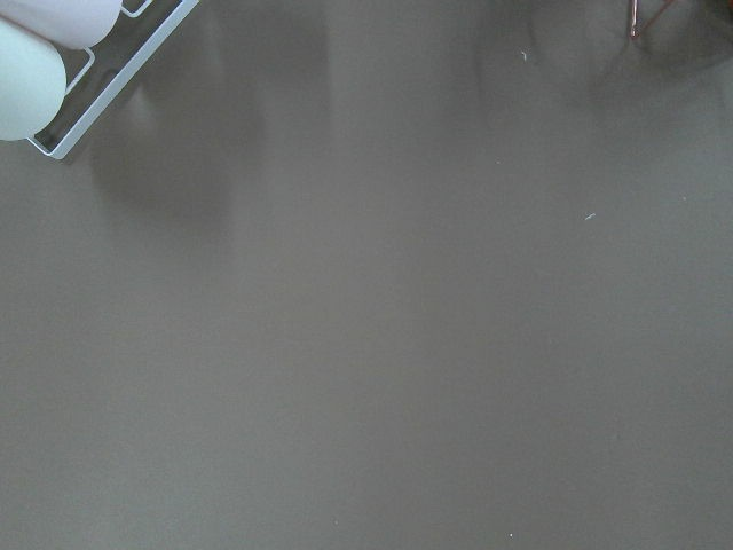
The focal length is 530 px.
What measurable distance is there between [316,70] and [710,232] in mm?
330

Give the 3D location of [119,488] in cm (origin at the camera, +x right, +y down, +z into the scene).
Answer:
(-19.6, 16.7, 42.1)

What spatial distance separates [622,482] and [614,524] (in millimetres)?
31

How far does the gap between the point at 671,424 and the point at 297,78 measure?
39.4 centimetres

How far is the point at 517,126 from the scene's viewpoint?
416mm

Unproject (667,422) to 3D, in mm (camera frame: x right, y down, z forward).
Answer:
(226, 109, 401)

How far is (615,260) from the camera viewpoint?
0.408 m

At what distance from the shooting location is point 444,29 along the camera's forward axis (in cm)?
42.2

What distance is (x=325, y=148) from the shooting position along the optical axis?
42.3cm

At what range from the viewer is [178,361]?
16.65 inches

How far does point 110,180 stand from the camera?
432 millimetres

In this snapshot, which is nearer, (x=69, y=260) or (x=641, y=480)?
(x=641, y=480)

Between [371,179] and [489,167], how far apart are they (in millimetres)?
92

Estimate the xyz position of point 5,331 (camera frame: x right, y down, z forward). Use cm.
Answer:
(-29.4, 4.4, 43.2)

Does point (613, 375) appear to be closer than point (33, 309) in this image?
Yes

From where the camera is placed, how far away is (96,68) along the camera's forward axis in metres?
0.435

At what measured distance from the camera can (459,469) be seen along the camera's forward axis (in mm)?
407

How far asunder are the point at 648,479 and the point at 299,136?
1.232ft

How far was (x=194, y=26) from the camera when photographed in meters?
0.433

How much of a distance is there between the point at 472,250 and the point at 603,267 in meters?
0.100
